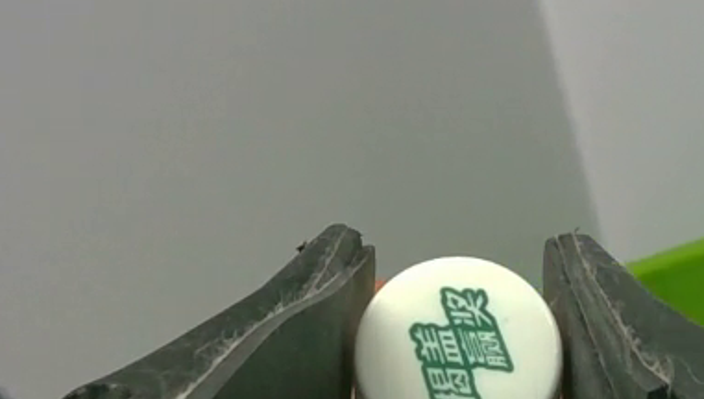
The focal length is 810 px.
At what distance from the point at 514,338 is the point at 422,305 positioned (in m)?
0.01

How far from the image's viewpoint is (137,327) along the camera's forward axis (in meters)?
0.59

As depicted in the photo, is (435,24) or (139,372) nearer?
(139,372)

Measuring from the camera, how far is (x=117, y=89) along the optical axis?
0.55m

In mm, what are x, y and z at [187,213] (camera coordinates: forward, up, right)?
(587, -9, -112)

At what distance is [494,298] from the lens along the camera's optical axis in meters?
0.12

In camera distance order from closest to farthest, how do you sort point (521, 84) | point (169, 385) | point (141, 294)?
point (169, 385), point (141, 294), point (521, 84)

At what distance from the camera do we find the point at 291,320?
0.10 m

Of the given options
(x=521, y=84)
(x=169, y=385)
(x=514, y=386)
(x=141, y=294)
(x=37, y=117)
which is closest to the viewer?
(x=169, y=385)

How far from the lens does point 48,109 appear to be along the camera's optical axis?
1.774ft

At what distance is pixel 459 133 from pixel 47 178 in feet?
0.99

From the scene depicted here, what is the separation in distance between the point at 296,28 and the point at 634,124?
0.894 feet

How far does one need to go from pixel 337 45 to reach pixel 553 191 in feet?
0.77

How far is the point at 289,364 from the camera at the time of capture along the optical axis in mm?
90

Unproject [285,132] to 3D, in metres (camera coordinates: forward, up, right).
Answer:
(0.599, 0.050, -0.046)

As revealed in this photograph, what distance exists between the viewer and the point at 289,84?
0.59 m

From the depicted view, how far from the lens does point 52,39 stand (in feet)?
1.75

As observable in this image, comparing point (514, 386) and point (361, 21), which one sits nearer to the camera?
point (514, 386)

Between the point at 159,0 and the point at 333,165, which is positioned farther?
the point at 333,165

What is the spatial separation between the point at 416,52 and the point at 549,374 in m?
0.53

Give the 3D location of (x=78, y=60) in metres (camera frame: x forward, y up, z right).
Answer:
(0.540, 0.090, -0.173)

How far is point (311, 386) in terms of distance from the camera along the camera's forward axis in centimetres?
9.9

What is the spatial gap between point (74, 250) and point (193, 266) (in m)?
0.08
